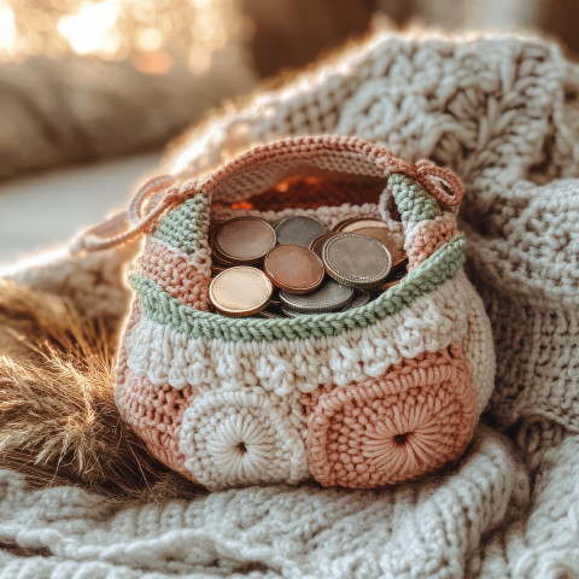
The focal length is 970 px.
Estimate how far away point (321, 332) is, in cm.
32.2
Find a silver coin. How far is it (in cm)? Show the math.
Position in the image: (319, 298)
Endpoints: (282, 303), (352, 293)
Apparent size = √((352 - 282)² + (303 - 293)²) = 71 px
Actual size ≈ 2.4 cm
Distance = focal length × actual size / apparent size = 970 × 2.4 / 71 = 32.8 cm
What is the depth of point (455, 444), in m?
0.344
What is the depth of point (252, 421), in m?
0.328
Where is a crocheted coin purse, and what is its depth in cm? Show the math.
Position in the image: (304, 364)
Endpoints: (123, 346), (485, 317)
Apparent size = √((485 - 123)² + (346 - 317)²) = 363 px
Actual size ≈ 12.4 cm
Distance = focal length × actual size / apparent size = 970 × 12.4 / 363 = 33.1 cm
